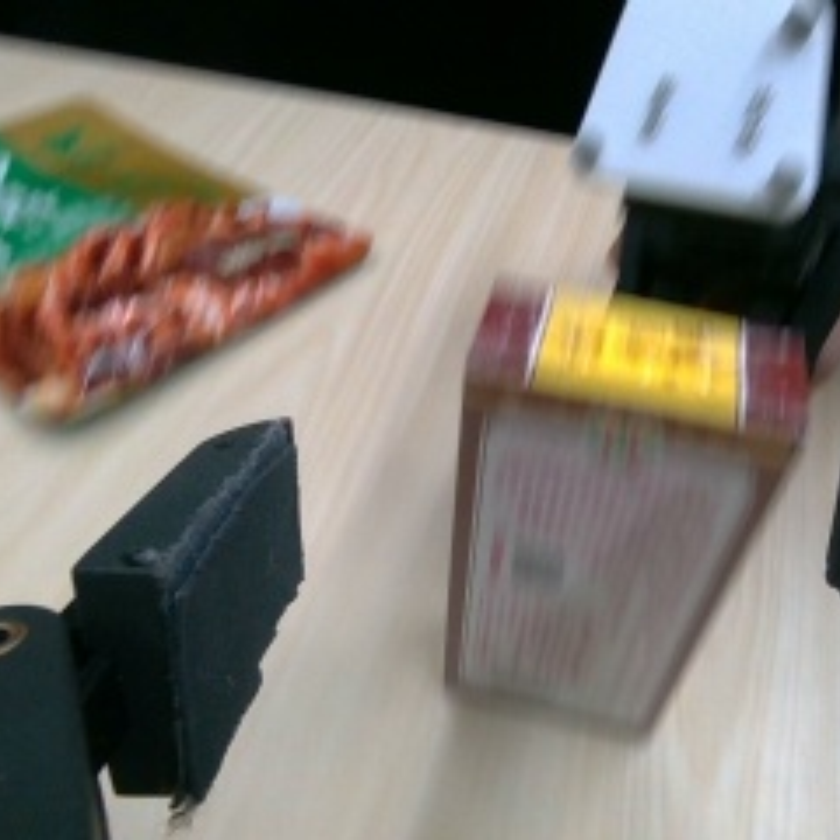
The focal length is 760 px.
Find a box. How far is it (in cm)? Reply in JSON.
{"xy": [631, 425], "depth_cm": 12.4}
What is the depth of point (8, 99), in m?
0.452
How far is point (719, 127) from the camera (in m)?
0.165
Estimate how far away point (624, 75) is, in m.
0.173
